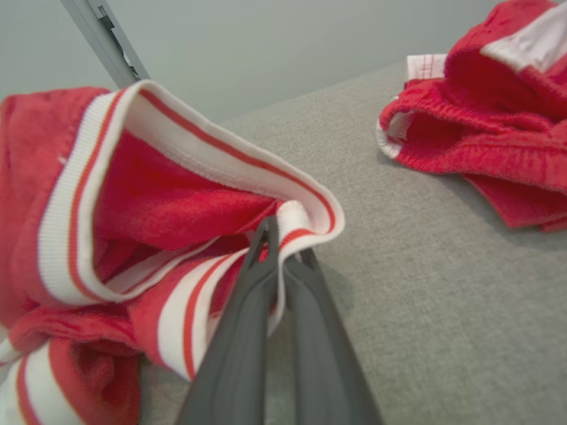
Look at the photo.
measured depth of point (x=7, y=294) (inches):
3.6
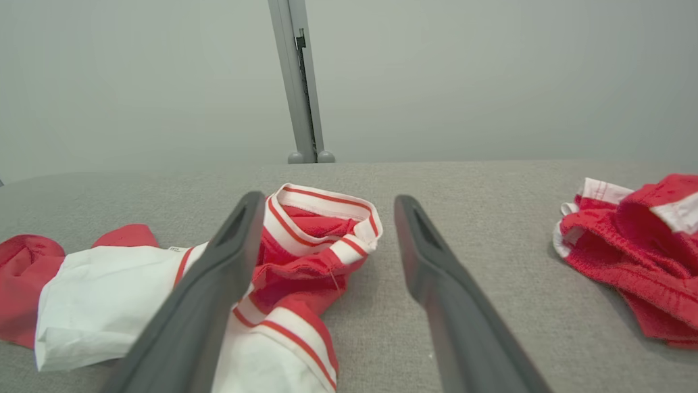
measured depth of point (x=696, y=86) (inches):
22.1
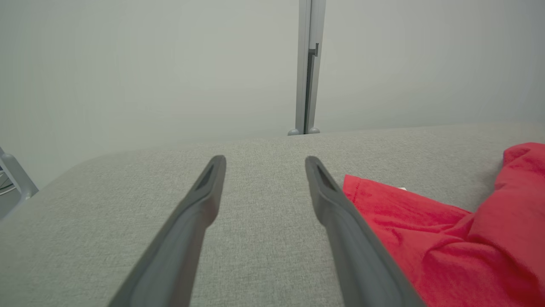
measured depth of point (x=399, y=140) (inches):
14.4
